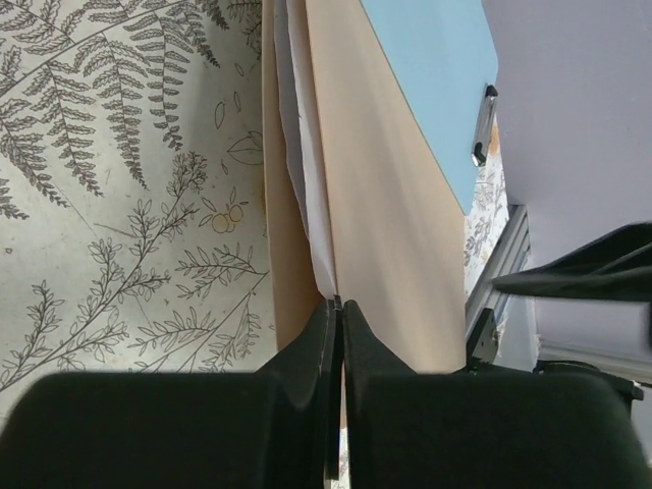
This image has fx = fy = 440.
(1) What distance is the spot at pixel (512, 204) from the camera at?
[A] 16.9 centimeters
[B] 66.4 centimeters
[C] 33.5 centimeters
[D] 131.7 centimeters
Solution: B
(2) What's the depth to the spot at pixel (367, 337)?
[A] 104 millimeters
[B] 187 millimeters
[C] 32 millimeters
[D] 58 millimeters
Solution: A
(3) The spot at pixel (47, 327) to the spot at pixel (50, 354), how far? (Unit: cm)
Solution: 0.9 centimeters
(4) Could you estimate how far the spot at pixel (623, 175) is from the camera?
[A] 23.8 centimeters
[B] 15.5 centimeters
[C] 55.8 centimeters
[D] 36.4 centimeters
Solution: C
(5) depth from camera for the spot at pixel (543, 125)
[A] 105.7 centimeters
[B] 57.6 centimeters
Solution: B
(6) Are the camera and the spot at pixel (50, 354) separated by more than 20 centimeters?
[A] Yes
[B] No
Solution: B
